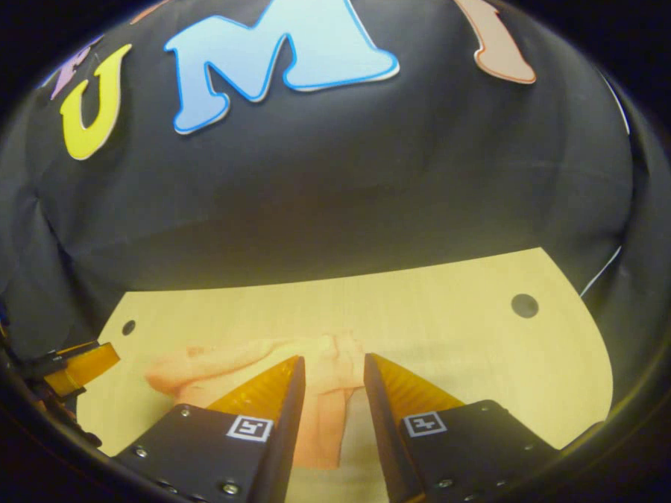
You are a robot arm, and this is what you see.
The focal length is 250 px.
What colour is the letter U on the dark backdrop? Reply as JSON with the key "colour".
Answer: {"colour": "yellow"}
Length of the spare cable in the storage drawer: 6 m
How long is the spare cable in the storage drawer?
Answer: 6 m
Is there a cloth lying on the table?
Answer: Yes, there is.
How far off is the table at (449, 317) from whoever took this picture? Report lengths in cm.
Answer: 28.6 cm
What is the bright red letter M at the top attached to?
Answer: The letter M is light blue, not bright red, and it is on the dark backdrop.
